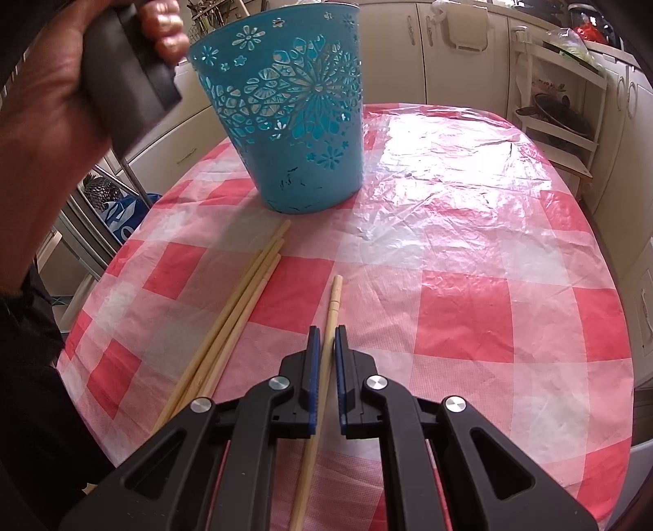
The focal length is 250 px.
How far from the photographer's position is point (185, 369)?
0.428ft

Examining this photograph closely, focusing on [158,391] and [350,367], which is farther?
[158,391]

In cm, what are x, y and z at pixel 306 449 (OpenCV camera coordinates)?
(-1.0, 8.1, 9.5)

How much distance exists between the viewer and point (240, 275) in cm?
17.3

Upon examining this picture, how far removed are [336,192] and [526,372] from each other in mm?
182

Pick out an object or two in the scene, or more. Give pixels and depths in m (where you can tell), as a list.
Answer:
- white wire rack (559, 93)
- red-checked table (490, 244): 0.147 m

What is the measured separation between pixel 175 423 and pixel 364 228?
0.16 meters

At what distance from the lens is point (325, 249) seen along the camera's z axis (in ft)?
0.57

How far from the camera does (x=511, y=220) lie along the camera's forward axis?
155 millimetres

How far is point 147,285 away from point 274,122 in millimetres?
175

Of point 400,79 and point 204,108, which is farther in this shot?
point 204,108

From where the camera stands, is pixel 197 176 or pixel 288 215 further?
pixel 197 176

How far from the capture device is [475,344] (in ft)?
0.36

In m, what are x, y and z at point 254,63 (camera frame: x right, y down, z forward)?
(-0.042, -0.119, 0.101)

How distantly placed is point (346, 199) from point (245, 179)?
0.437 feet

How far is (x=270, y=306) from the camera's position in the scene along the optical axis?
0.496 ft

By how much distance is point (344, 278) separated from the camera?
15.4 cm

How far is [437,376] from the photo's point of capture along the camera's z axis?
0.11 metres
